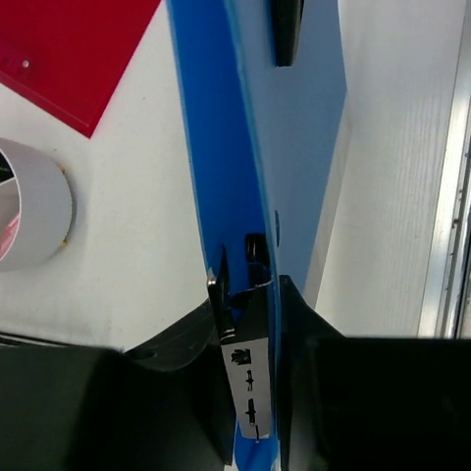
**Question:** lateral delta fingertips to the red folder
Use mm. Just the number. Count right as positive.
**Answer:** -242

**Question:** find the forward offset of the red folder from the fingertips along the tool axis
Use mm. Just the number.
**Answer:** 369

